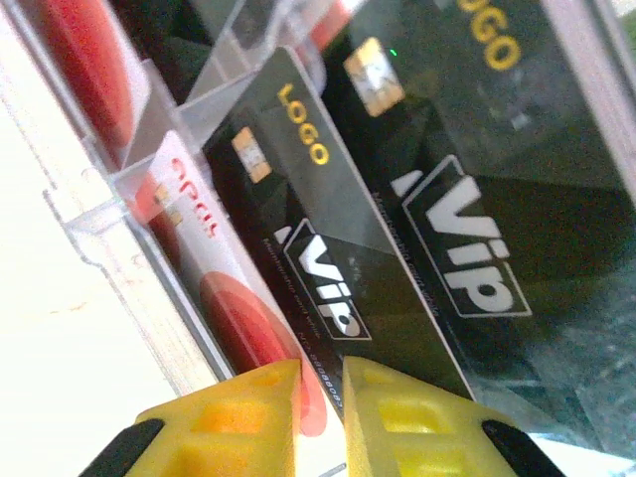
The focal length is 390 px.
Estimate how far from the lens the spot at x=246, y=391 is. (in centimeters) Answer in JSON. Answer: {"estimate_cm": 7.5}
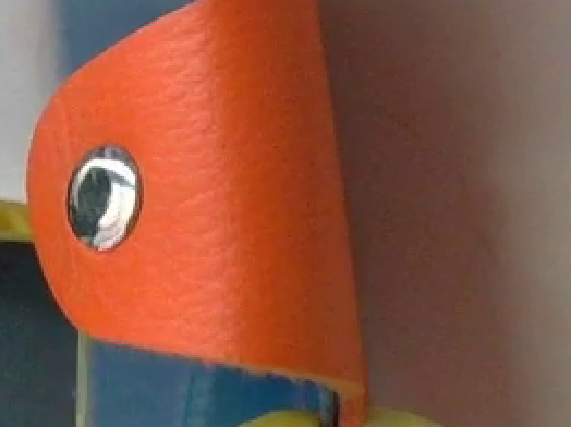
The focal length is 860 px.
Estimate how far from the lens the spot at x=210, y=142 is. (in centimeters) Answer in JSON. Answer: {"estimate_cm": 7.8}
